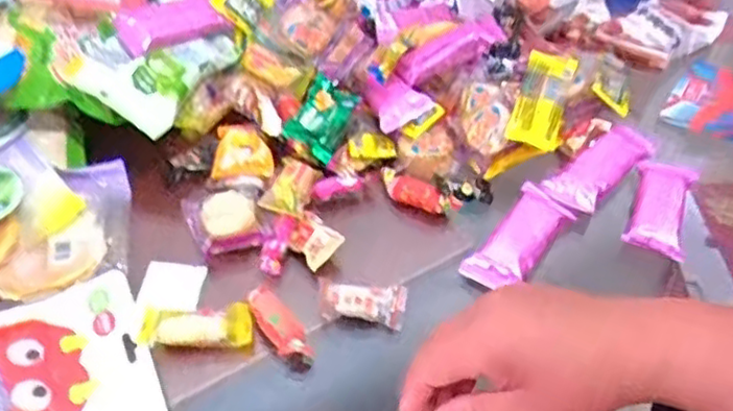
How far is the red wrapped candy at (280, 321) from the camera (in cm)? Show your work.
Edges: (257, 287), (310, 357)
Actual size ≈ 5.8 cm
Size in pixels = √((310 - 257)² + (357 - 287)²) = 88 px
Focal length ≈ 730 px
Distance from the camera = focal length × actual size / size in pixels = 730 × 5.8 / 88 = 48.1 cm
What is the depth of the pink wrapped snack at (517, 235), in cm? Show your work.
Edges: (551, 198), (481, 285)
Actual size ≈ 8.0 cm
Size in pixels = √((551 - 481)² + (285 - 198)²) = 112 px
Distance from the camera = focal length × actual size / size in pixels = 730 × 8.0 / 112 = 52.1 cm
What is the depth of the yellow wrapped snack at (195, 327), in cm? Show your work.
Edges: (141, 324), (253, 324)
Actual size ≈ 7.3 cm
Size in pixels = 253 - 141 = 112 px
Distance from the camera = focal length × actual size / size in pixels = 730 × 7.3 / 112 = 47.6 cm
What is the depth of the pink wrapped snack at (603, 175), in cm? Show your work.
Edges: (559, 204), (635, 131)
Actual size ≈ 8.1 cm
Size in pixels = √((635 - 559)² + (204 - 131)²) = 105 px
Distance from the camera = focal length × actual size / size in pixels = 730 × 8.1 / 105 = 56.3 cm
